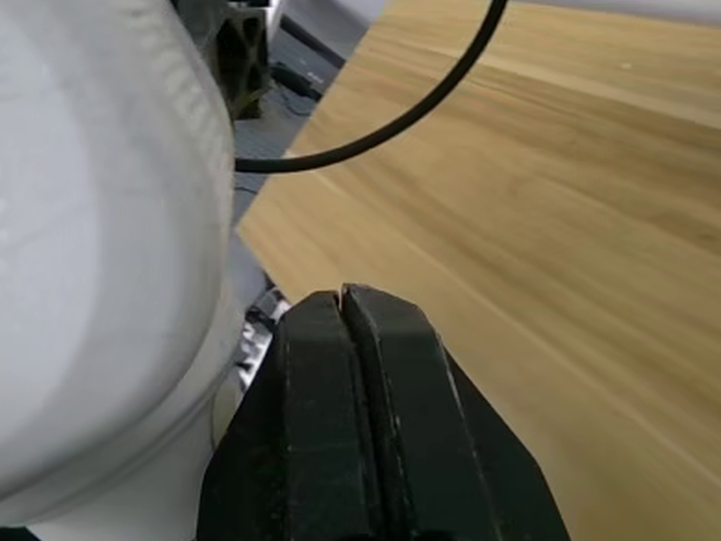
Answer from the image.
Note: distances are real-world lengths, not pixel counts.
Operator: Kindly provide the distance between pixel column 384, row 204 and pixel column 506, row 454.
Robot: roughly 50.2cm
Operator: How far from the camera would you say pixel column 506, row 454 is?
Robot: It's 7.0cm away.
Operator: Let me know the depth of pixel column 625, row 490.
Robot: The depth is 33.3cm.
